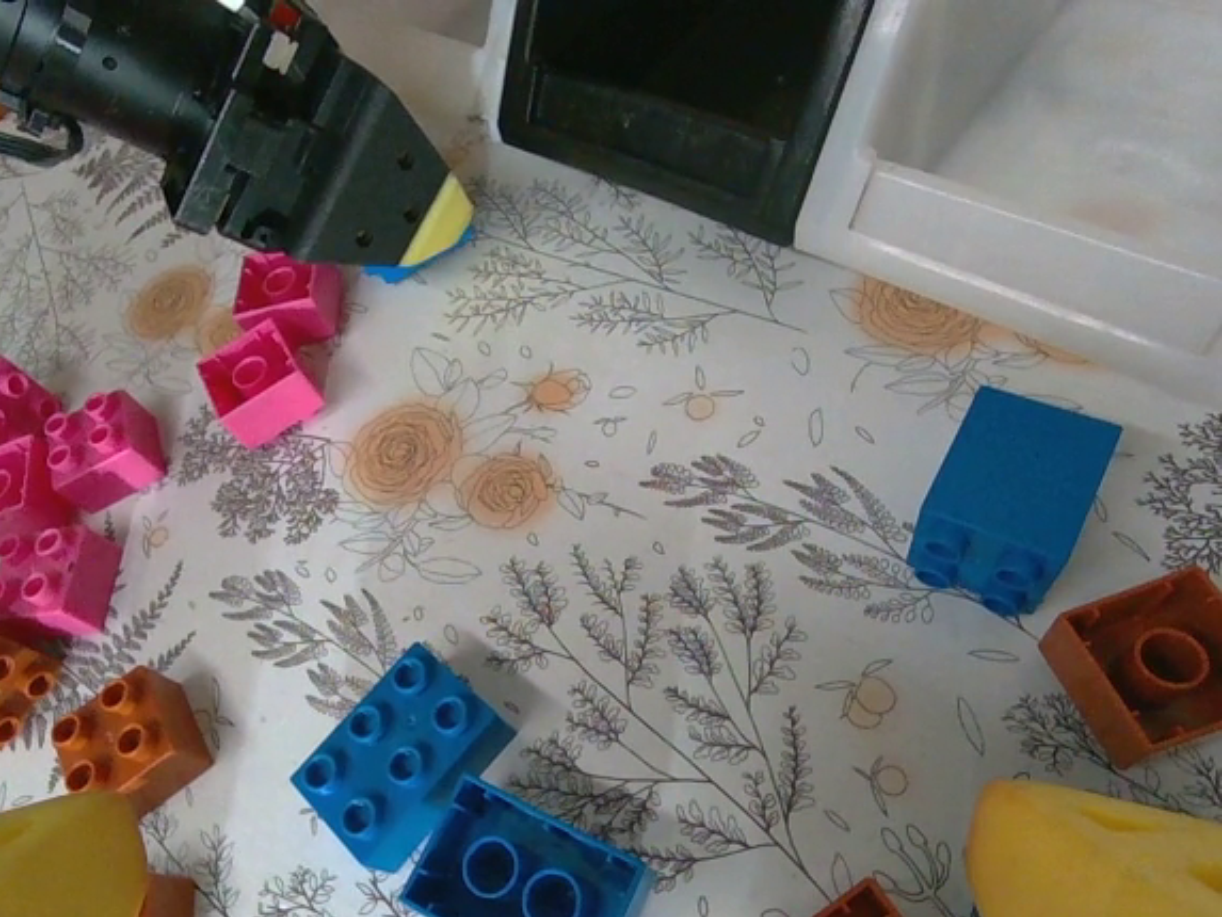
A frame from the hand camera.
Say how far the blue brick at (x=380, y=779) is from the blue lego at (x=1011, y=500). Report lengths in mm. Roughly 162 mm.
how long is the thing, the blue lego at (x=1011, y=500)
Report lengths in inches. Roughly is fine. Roughly 2 in.
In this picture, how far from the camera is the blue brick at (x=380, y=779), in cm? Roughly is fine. Roughly 20 cm.
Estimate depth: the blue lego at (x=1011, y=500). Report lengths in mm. Roughly 186 mm.
